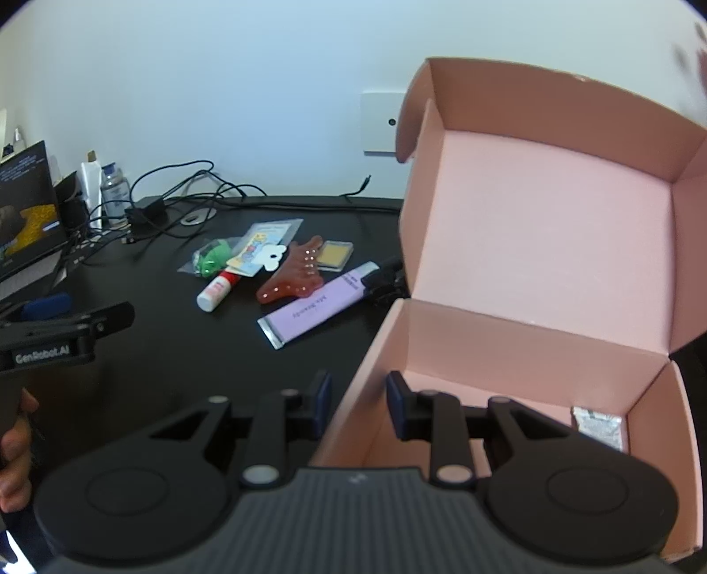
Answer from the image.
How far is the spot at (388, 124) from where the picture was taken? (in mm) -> 413
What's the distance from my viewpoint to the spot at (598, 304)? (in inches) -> 5.5
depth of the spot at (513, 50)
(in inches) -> 11.8
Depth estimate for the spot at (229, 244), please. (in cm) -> 34.1
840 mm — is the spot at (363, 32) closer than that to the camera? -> Yes
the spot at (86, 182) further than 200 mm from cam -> Yes
